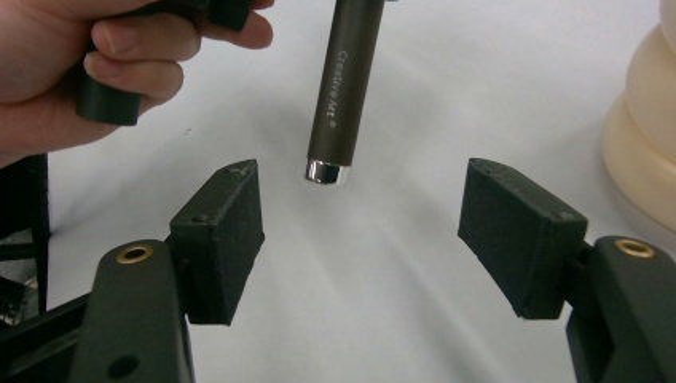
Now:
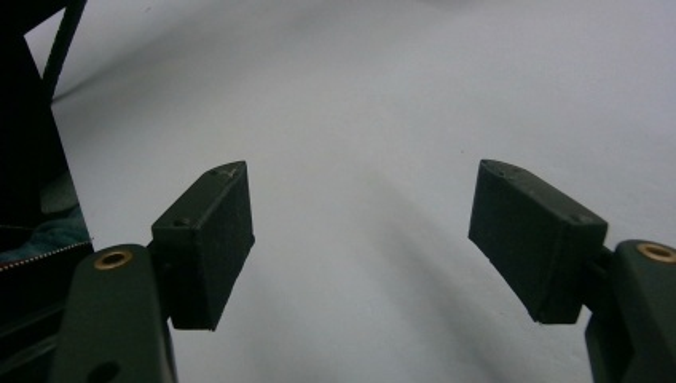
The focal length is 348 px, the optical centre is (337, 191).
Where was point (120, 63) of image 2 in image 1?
[142, 218]
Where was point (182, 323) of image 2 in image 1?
on the gripper
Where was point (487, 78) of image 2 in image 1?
out of view
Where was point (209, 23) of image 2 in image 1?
[264, 182]
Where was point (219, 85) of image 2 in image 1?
[272, 333]
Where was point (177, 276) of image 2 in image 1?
on the gripper
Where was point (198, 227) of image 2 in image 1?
on the gripper
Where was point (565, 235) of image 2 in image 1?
on the gripper
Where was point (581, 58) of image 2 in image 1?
out of view
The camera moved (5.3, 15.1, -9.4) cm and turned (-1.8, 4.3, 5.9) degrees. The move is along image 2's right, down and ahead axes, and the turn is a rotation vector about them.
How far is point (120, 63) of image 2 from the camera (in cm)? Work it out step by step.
Same point in image 1: (142, 218)
Lens distortion: small
Corrected for the turn = (142, 218) rotated by (1.8, -4.3, -5.9) degrees = (110, 230)
Disparity in y = 230 − 63 = 167 px
Pixels from centre = 230 − 191 = 39 px
Depth = (focal length × move down − pixels from centre × move ahead) / disparity = (348 × 15.1 − 39 × (-9.4)) / 167 = (5254.8 − (-366.6)) / 167 = 5621.4 / 167 = 33.7 cm
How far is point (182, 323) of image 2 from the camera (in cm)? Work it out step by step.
Same point in image 1: it moves with the camera, so can't triangulate
Depth by eye ≈ 7.6 cm
